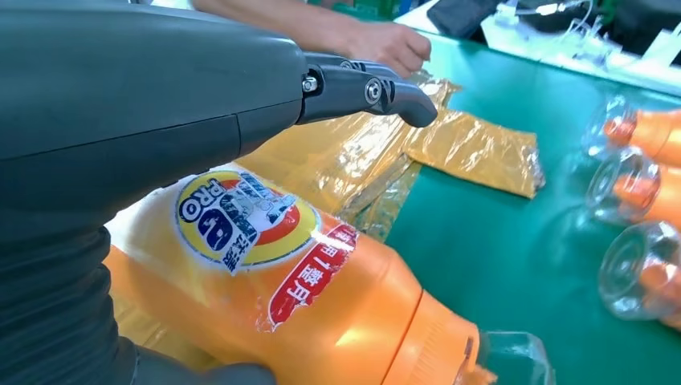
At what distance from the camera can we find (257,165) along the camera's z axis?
0.880 feet

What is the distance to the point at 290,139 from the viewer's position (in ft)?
0.988
